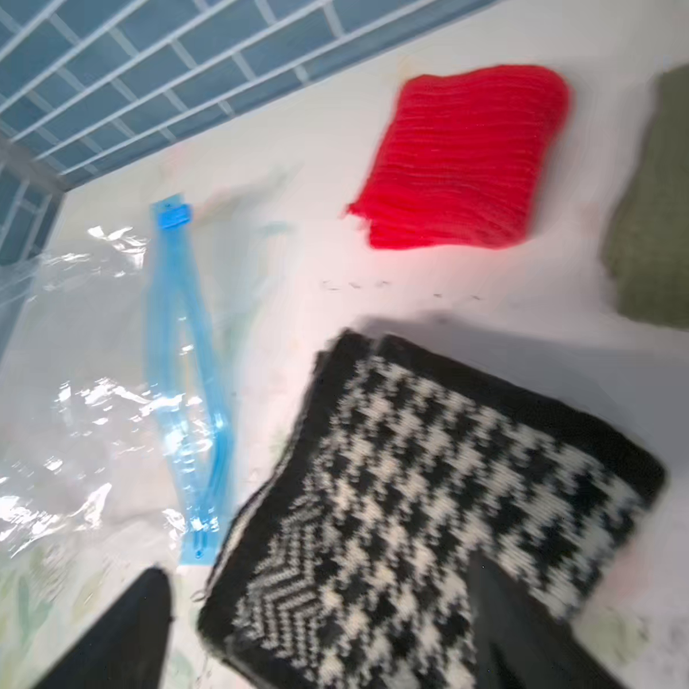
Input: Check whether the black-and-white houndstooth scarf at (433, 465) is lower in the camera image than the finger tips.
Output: no
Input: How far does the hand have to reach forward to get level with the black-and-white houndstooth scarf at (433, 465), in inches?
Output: 3.8 inches
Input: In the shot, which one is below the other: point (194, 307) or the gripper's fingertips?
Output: the gripper's fingertips
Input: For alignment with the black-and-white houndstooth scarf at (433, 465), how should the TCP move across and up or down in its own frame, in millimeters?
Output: 64 millimeters to the right, 52 millimeters down
